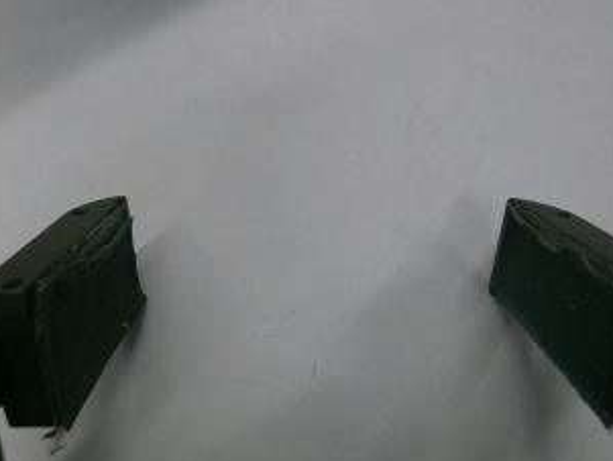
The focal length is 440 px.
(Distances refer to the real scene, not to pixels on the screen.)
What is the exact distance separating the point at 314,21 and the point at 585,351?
0.374 feet

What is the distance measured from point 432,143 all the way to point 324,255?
0.145 ft

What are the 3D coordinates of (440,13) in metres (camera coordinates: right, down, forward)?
(0.043, -0.069, 0.141)

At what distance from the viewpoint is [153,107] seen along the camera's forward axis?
119mm

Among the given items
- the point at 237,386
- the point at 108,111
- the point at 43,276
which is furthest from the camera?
the point at 108,111

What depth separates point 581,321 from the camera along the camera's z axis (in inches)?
2.80

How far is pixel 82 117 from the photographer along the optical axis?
116 mm

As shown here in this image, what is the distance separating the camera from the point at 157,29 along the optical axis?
13.1 centimetres

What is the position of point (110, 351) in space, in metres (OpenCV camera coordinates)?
(-0.034, 0.021, 0.076)

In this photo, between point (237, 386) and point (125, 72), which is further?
point (125, 72)

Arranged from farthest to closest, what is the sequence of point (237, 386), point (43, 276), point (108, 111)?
point (108, 111)
point (237, 386)
point (43, 276)

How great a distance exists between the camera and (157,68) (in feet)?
0.410

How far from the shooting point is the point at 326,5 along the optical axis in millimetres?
140

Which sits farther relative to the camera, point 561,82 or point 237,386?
point 561,82

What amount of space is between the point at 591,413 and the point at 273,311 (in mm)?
68

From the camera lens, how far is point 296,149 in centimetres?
11.6

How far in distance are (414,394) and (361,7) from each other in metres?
0.116

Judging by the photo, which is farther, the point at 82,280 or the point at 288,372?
the point at 288,372

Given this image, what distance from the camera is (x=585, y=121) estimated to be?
4.94 inches

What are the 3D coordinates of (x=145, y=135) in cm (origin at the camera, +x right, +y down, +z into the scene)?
(-4.3, -2.5, 11.5)

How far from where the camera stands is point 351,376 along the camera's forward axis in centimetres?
9.2

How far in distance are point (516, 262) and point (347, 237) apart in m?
0.037

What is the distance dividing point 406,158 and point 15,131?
4.10 inches
